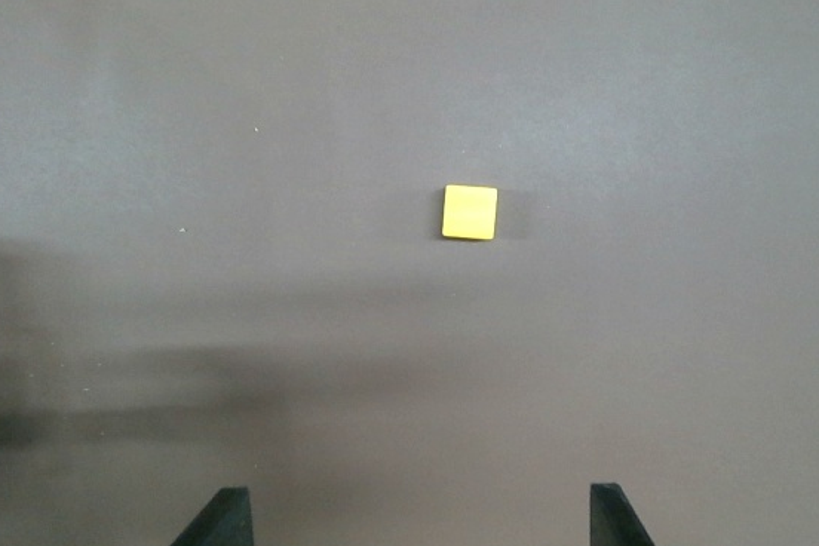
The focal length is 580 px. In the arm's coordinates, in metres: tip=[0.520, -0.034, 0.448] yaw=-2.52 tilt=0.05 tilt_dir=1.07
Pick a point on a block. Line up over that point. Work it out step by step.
Block: pixel (471, 208)
Where the gripper would land: (463, 283)
Gap right in the picture ≈ 0.010 m
Gap up in the picture ≈ 0.079 m
Picture right, in the arm's axes = (cos(yaw), sin(yaw)) = (cos(-2.52), sin(-2.52)) = (-0.813, -0.582)
Picture up, in the arm's axes = (-sin(yaw), cos(yaw)) = (0.582, -0.813)
Move = gap right × picture right + gap up × picture up = 0.010 × (-0.813, -0.582) + 0.079 × (0.582, -0.813) = (0.038, -0.070) m
Goal = tip + move = (0.520, -0.034) + (0.038, -0.070) = (0.558, -0.104) m
Distance to move = √(0.038² + (-0.070)²) = 0.080 m
Already lined up (within 0.02 m)? 0.080 ≥ 0.02, so no
